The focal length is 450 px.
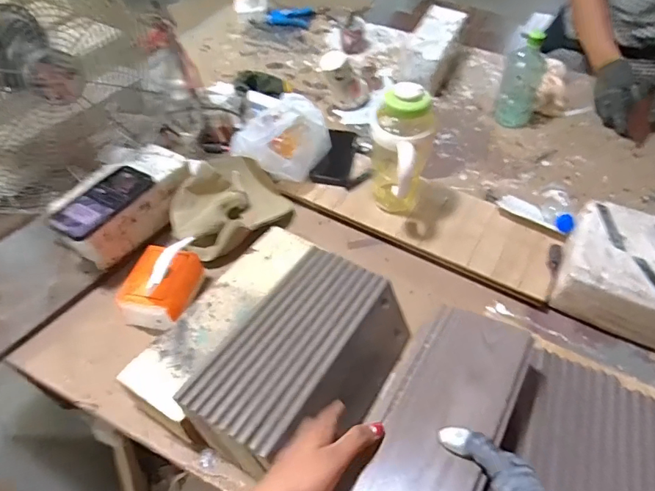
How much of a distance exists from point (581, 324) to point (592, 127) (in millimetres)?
601

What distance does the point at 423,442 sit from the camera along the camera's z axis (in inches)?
17.32

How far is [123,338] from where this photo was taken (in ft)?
2.485

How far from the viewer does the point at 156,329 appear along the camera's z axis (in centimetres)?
69.2

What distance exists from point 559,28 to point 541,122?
1.172ft

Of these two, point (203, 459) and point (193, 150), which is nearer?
point (203, 459)

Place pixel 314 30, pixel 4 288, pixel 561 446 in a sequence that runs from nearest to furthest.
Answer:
pixel 561 446 → pixel 4 288 → pixel 314 30

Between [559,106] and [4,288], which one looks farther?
[559,106]

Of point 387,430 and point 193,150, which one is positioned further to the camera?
point 193,150

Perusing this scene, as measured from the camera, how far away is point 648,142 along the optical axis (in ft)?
3.522

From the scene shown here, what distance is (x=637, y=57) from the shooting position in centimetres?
115.3

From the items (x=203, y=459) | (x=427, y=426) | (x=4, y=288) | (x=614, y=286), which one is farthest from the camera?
(x=4, y=288)

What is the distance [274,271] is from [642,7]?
1.095 metres

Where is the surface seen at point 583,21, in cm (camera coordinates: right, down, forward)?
(66.5, -58.2, 116.7)

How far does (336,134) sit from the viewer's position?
3.487ft

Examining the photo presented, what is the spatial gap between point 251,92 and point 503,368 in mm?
868

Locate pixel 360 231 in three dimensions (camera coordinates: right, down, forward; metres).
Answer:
(0.063, -0.027, 0.861)

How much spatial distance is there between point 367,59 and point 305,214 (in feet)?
1.980

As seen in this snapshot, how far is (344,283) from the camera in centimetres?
65.7

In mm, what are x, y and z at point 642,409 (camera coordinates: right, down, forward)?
(386, 201, 543)

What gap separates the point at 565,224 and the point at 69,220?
0.836 m

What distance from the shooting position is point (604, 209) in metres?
0.773

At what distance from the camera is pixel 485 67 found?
4.146ft
